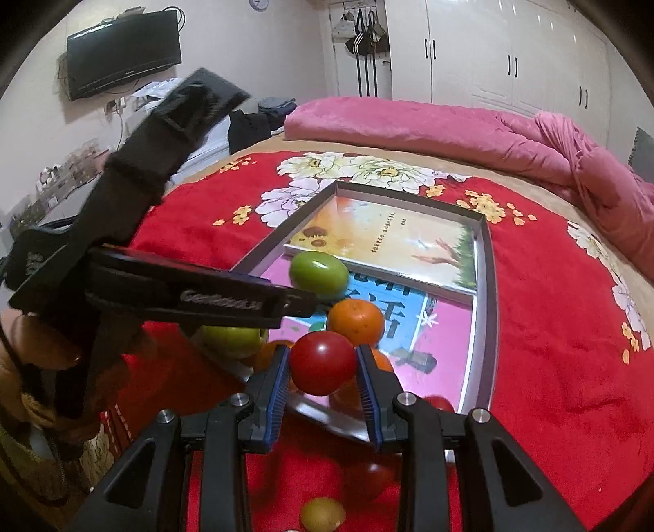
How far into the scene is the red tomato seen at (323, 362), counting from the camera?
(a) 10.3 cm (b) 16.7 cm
(a)
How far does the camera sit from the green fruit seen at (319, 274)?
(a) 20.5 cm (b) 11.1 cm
(a)
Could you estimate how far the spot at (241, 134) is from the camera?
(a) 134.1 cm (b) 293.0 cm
(a)
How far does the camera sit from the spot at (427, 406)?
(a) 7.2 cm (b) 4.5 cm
(a)
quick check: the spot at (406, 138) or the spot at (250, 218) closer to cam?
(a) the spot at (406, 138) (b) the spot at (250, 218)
(b)
